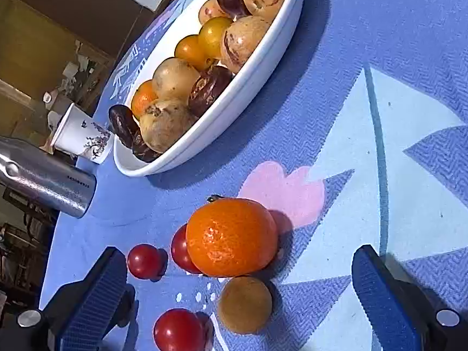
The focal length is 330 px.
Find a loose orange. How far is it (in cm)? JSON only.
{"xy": [231, 237], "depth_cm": 14.5}
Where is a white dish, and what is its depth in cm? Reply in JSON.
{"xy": [276, 53], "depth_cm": 20.3}
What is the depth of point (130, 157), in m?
0.307
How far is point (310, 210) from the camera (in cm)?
16.2
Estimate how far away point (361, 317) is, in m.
0.117
